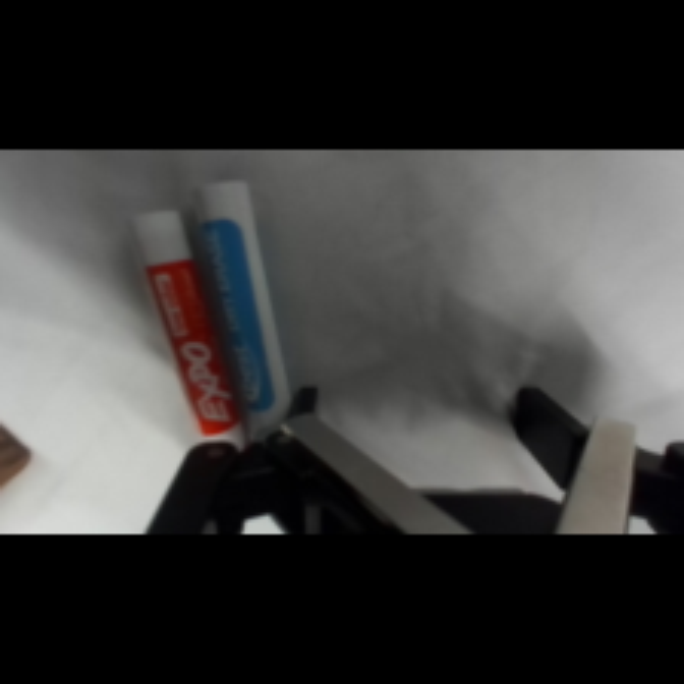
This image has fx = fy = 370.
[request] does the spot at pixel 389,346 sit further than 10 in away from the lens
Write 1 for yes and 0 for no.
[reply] 0
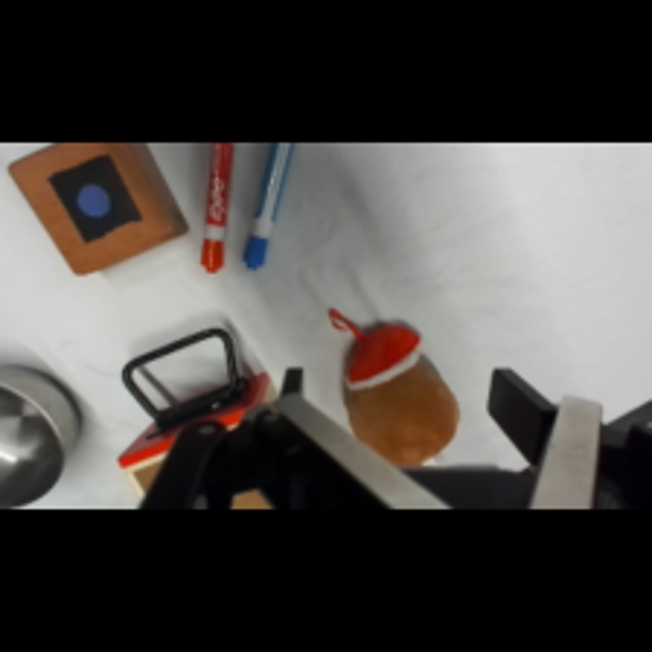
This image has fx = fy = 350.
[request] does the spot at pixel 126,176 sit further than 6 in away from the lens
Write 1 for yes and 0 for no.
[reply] 1
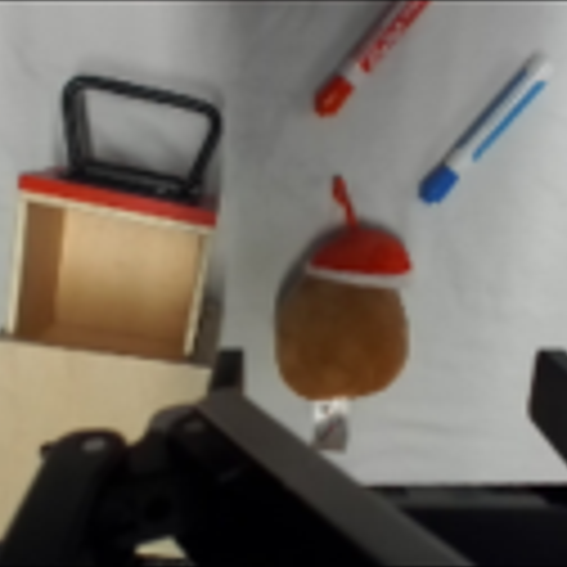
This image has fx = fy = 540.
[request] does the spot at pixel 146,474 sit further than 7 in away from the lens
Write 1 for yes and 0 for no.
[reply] 0
